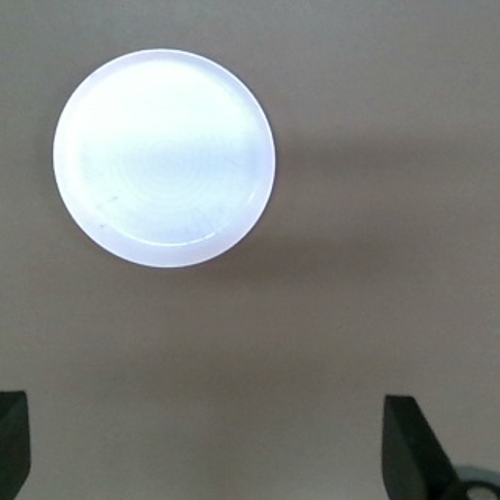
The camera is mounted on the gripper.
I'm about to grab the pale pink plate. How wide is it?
7.3 in
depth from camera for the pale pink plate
20.5 in
